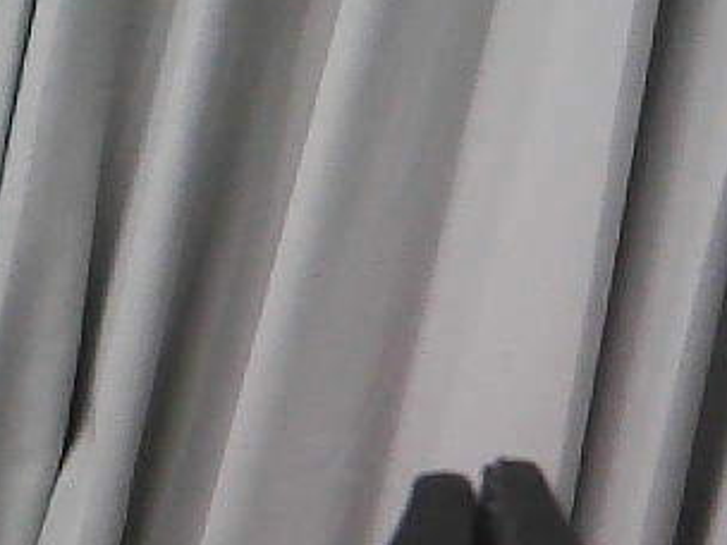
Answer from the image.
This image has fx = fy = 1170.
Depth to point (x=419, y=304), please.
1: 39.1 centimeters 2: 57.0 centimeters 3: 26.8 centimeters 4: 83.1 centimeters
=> 4
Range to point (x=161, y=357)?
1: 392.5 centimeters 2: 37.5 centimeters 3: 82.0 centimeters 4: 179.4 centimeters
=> 3
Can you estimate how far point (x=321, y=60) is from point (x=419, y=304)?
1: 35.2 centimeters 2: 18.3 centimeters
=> 2
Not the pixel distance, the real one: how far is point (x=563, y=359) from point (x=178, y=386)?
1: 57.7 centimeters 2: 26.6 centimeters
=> 2
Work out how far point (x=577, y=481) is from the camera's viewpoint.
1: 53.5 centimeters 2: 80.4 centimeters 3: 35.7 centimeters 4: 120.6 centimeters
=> 2
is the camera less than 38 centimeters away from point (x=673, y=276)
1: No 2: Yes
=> 1
